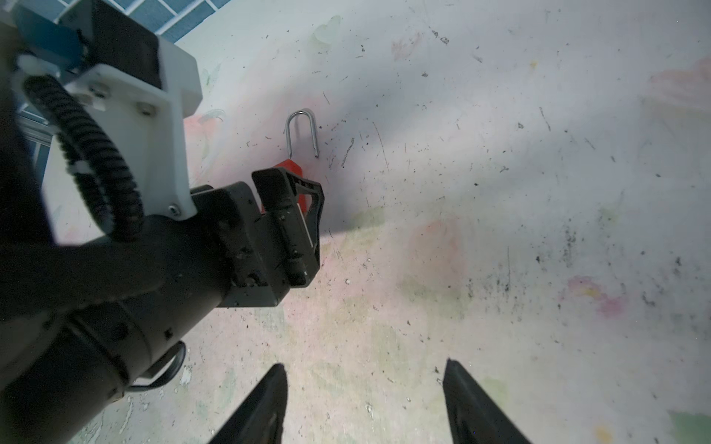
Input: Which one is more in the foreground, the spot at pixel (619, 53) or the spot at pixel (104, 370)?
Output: The spot at pixel (104, 370) is in front.
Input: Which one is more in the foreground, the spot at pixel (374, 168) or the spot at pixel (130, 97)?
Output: The spot at pixel (130, 97) is in front.
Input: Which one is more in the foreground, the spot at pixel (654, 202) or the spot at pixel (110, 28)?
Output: The spot at pixel (110, 28) is in front.
